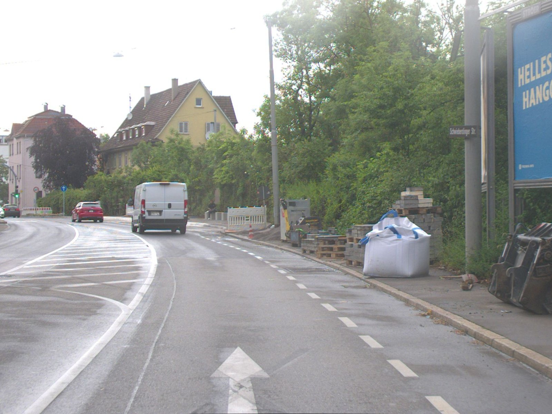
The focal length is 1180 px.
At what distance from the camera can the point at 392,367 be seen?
35.2 ft

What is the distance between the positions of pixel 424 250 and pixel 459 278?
2.80ft

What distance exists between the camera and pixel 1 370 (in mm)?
10207

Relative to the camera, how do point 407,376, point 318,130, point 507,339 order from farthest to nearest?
1. point 318,130
2. point 507,339
3. point 407,376

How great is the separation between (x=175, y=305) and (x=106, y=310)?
3.69 ft

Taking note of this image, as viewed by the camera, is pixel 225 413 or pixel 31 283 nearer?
pixel 225 413

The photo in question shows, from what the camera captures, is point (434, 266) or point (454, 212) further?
point (454, 212)

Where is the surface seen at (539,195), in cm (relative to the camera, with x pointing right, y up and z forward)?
(416, 19, 1860)

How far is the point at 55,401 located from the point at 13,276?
13702mm

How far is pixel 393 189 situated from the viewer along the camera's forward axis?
29.1m

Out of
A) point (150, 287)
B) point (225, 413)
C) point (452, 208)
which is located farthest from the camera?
point (452, 208)

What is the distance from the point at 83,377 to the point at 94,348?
175cm

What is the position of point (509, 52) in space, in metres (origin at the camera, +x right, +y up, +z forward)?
(4.25, 2.78, 21.48)

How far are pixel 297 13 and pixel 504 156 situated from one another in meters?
41.3

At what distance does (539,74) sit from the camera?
60.9ft

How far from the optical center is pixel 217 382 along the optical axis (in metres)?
9.64

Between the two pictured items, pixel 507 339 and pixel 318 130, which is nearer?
pixel 507 339

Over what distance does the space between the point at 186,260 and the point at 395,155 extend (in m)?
6.20

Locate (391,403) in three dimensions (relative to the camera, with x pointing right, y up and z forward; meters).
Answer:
(0.85, -1.44, 8.70)

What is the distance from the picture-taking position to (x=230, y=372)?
10.2 meters

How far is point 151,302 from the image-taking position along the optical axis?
659 inches

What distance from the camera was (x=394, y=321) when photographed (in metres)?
14.6

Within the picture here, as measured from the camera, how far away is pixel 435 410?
847 cm
